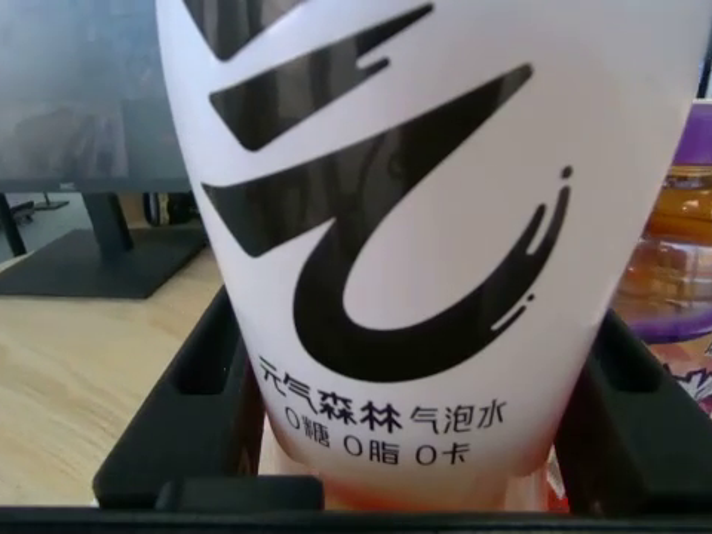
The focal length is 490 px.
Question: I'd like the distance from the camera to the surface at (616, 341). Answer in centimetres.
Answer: Around 9.1cm.

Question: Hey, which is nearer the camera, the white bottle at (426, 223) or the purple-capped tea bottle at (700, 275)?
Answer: The white bottle.

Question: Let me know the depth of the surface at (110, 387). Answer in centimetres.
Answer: Around 42.4cm.

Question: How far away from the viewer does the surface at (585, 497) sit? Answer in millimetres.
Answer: Around 80mm.

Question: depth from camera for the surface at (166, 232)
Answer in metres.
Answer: Around 0.693m.

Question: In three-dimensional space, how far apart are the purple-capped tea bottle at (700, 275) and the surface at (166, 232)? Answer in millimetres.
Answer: Around 657mm.

